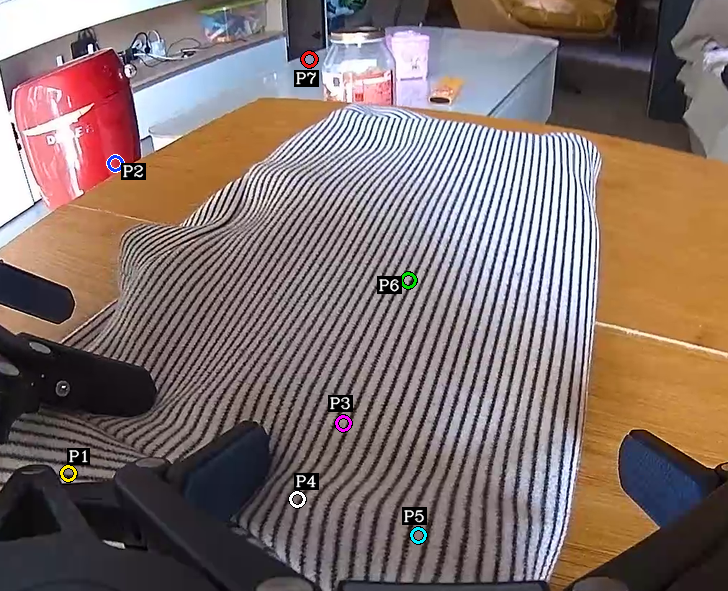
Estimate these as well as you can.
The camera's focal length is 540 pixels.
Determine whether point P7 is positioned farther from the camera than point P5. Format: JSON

{"value": true}

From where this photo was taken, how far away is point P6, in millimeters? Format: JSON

{"value_mm": 203}

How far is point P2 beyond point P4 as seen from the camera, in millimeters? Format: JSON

{"value_mm": 832}

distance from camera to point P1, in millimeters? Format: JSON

{"value_mm": 130}

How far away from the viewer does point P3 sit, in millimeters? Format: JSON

{"value_mm": 155}

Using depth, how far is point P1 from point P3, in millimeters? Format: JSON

{"value_mm": 84}

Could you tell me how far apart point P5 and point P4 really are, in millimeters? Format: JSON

{"value_mm": 32}

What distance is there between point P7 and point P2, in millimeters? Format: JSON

{"value_mm": 565}

